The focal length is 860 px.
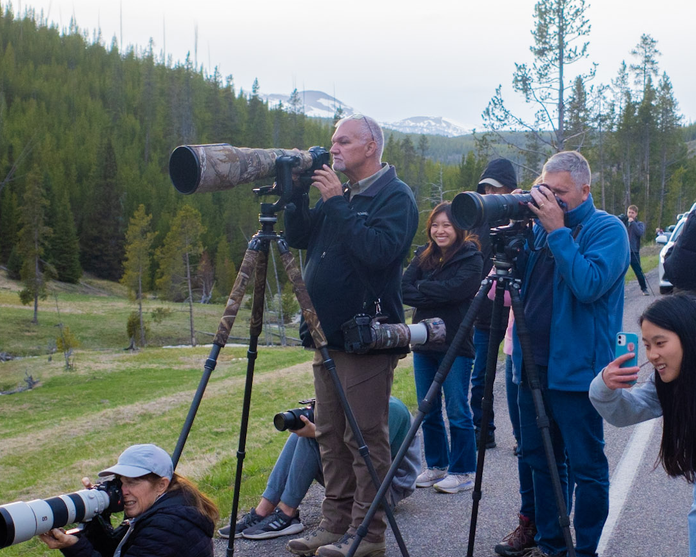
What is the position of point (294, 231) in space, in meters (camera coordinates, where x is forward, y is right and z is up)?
(4.89, -0.28, 0.26)

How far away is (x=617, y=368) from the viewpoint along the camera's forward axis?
320 centimetres

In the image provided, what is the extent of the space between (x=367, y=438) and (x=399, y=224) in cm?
130

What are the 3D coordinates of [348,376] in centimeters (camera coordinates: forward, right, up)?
(507, 1, -57)

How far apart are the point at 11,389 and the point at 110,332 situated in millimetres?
23802

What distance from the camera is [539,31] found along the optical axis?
40.6 metres

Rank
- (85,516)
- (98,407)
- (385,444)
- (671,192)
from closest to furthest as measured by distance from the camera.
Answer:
(85,516) → (385,444) → (98,407) → (671,192)

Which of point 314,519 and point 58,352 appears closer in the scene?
point 314,519

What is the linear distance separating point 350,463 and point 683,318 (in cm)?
269

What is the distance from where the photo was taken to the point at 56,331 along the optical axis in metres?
58.4

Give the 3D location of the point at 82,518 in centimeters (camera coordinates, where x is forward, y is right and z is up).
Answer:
(356, -105, -96)

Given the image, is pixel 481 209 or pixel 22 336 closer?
pixel 481 209

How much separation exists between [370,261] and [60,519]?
2.08 m

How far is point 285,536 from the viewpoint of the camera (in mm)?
5480

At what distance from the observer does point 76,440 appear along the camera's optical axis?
19405mm

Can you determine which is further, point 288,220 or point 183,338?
point 183,338

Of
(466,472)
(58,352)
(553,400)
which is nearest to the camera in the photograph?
(553,400)

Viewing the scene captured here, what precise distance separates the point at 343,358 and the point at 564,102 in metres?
38.1

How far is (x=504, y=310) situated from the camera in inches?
172

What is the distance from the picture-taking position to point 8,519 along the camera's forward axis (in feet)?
10.5

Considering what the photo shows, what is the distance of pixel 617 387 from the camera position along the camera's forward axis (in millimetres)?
3261

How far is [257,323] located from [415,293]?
178cm

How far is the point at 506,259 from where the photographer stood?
4.19 metres
